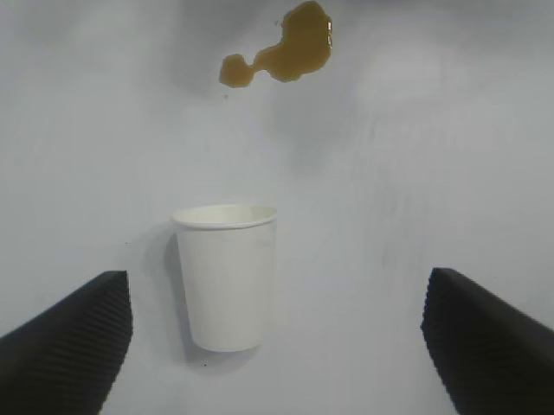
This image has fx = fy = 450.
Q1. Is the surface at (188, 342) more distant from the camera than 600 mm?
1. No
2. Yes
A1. 1

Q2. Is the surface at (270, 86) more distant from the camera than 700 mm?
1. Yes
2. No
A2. 2

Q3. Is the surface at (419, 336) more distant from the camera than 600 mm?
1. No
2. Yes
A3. 1

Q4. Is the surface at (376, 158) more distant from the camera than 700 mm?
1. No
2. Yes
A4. 1

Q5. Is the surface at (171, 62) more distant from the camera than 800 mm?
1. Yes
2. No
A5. 2

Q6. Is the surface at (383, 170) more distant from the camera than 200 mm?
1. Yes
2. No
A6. 1

